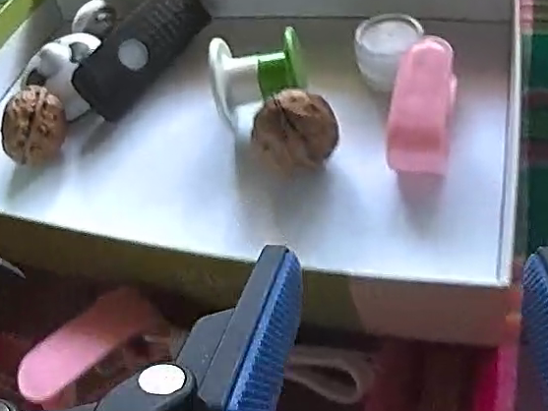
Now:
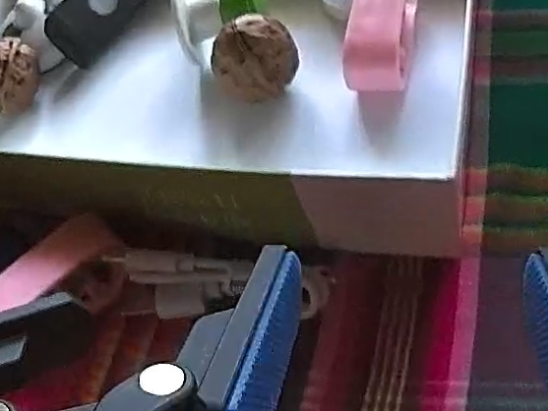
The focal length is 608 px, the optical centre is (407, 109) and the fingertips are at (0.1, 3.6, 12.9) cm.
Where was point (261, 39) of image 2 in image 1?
[304, 118]
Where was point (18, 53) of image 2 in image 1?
[45, 104]
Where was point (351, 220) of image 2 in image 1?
[400, 314]
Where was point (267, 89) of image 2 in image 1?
[308, 166]
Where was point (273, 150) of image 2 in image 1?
[313, 228]
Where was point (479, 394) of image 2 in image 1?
out of view
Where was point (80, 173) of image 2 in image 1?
[117, 249]
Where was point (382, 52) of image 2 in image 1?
[426, 135]
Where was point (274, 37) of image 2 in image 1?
[318, 116]
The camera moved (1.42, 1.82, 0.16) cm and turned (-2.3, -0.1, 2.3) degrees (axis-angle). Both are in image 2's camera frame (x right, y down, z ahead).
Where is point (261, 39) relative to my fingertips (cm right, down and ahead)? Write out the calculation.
Match in image 1: (304, 118)
Lens distortion: small
Corrected for the turn = (304, 118) rotated by (2.3, 0.1, -2.3) degrees = (305, 98)
Disparity in y = 98 − 39 = 59 px
Pixels from centre = 98 − 109 = -11 px
Depth = (focal length × move down − pixels from centre × move ahead) / disparity = (608 × 1.82 − (-11) × 0.16) / 59 = (1106.56 − (-1.76)) / 59 = 1108.32 / 59 = 18.8 cm
Right of the camera = (x − centre x) × depth / focal length = (261 − 407) × 18.8 / 608 = -4.5 cm
Down from the camera = (y − centre y) × depth / focal length = (39 − 109) × 18.8 / 608 = -2.2 cm
Offset = (right, down, depth) − fingertips = (-4.5, -2.2, 18.8) − (0.1, 3.6, 12.9) = (-4.6, -5.8, 5.9) cm
Between the fingers? no
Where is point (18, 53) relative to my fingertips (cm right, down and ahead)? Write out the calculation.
Match in image 1: (45, 104)
Lens distortion: too large to triangulate
Depth ≈ 20.7 cm
Right of the camera ≈ -15.7 cm
Down from the camera ≈ -2.2 cm
Offset = (right, down, depth) − fingertips = (-15.7, -2.2, 20.7) − (0.1, 3.6, 12.9) = (-15.8, -5.8, 7.8) cm
Between the fingers? no
